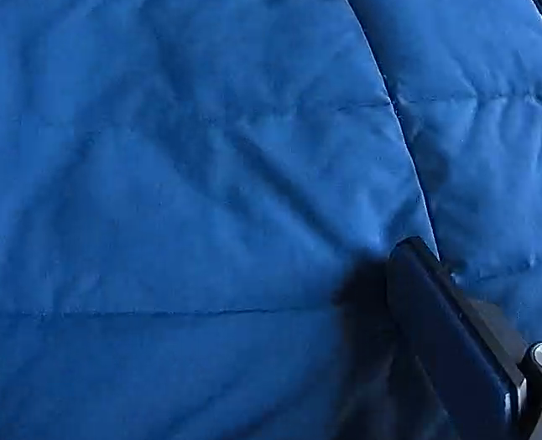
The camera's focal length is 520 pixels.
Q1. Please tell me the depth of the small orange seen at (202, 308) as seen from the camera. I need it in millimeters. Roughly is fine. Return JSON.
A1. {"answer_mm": null}

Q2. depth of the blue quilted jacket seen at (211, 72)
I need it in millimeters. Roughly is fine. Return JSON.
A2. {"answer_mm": 139}

